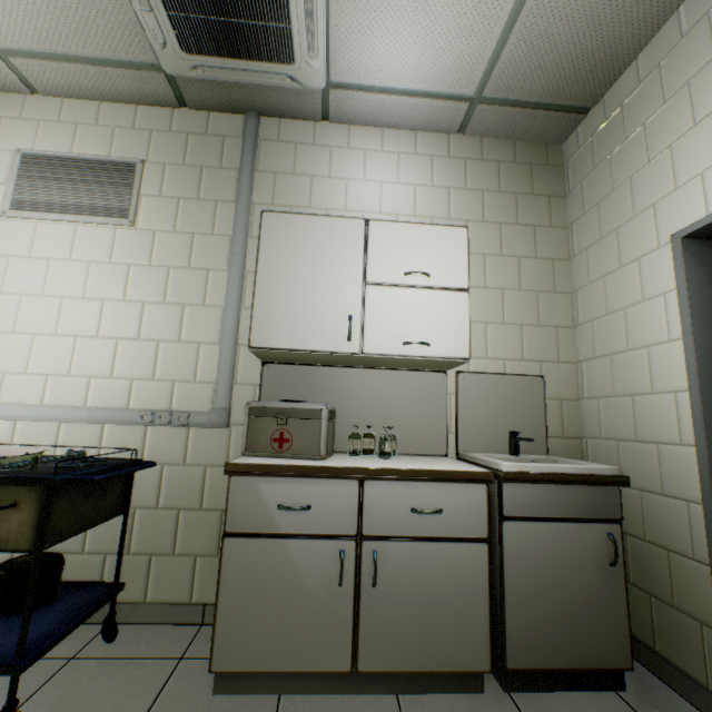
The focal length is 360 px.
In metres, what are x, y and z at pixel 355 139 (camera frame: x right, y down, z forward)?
(0.00, -1.58, 2.60)

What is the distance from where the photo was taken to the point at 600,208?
2287 millimetres

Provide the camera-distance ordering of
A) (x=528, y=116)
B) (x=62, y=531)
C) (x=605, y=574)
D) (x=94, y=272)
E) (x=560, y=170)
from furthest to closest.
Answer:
(x=560, y=170)
(x=528, y=116)
(x=94, y=272)
(x=605, y=574)
(x=62, y=531)

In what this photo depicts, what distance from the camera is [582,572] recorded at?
65.0 inches

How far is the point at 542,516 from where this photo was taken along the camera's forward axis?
5.48ft

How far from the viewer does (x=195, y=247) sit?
238 centimetres

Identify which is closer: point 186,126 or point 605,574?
point 605,574

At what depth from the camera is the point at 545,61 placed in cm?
211

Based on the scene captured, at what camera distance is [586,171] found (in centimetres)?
243

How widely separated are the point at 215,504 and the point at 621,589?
6.98ft

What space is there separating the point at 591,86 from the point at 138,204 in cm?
303

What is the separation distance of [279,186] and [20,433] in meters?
2.23

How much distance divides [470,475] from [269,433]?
99 centimetres

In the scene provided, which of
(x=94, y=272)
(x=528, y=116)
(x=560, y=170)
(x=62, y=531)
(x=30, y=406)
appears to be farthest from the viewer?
(x=560, y=170)

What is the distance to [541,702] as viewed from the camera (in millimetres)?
1529

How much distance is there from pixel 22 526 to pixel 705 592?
2804 millimetres

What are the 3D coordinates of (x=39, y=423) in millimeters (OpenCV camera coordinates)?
(-1888, 401, 2123)

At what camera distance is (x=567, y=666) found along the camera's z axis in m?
1.58

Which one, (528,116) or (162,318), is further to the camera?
(528,116)

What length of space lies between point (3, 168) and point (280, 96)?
1.91m

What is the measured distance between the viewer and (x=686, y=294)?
1.68 m

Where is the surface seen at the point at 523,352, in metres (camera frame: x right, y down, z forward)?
(1.13, -0.03, 2.41)

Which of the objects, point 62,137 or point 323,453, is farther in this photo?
point 62,137
